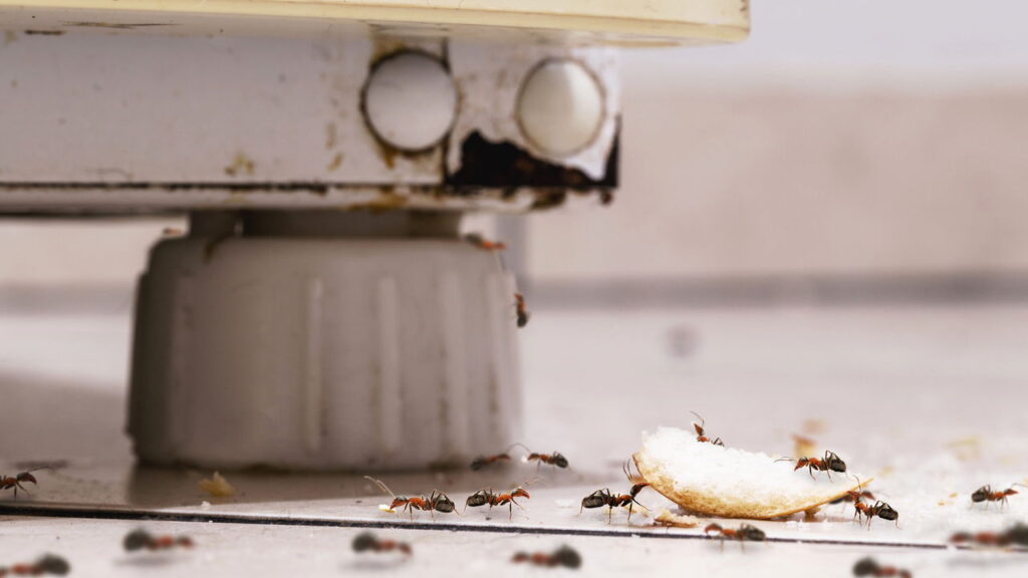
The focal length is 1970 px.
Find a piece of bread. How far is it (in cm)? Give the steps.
Pixel: (732, 478)
Endpoints: (635, 461), (865, 484)
Apparent span = √((865 - 635)² + (484 - 461)²) = 231 px
True span ≈ 2.1 cm
Depth = focal length × true span / apparent span = 1970 × 2.1 / 231 = 17.9 cm
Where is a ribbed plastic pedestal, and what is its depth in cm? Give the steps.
Pixel: (323, 355)
Endpoints: (135, 355), (514, 352)
Apparent span = √((514 - 135)² + (355 - 352)²) = 379 px
True span ≈ 4.0 cm
Depth = focal length × true span / apparent span = 1970 × 4.0 / 379 = 20.8 cm
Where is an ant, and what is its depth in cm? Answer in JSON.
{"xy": [419, 501], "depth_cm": 17.9}
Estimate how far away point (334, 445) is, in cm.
20.7
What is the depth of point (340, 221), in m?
0.21
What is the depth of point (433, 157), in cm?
20.1
